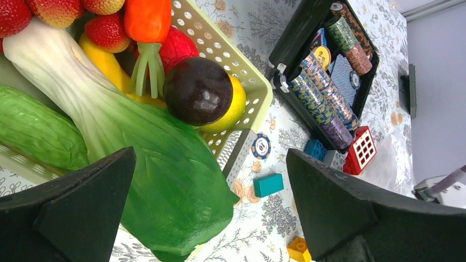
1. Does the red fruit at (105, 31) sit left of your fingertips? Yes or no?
Yes.
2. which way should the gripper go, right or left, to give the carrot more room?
right
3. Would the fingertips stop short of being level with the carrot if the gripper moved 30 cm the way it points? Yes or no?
No.
